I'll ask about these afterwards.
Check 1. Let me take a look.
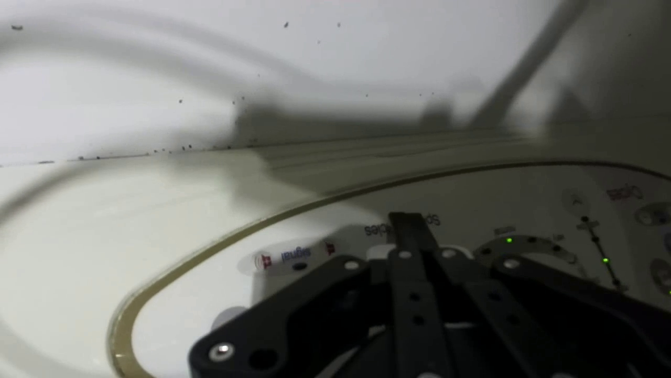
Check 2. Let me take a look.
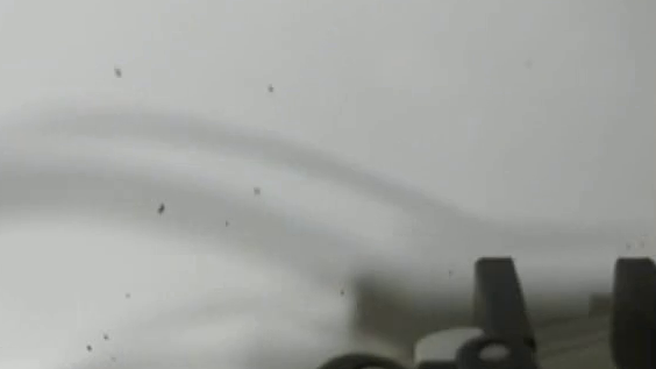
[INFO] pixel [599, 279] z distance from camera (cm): 25.1
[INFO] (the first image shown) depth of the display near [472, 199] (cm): 20.8
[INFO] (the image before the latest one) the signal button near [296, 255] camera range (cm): 16.6
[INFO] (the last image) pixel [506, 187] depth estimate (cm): 23.0
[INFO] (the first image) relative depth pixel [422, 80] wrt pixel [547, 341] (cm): 11.4
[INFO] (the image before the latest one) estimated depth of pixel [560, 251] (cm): 21.1
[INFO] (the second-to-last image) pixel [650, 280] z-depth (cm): 22.2
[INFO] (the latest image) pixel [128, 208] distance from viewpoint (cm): 20.2
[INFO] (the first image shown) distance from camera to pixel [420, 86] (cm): 19.6
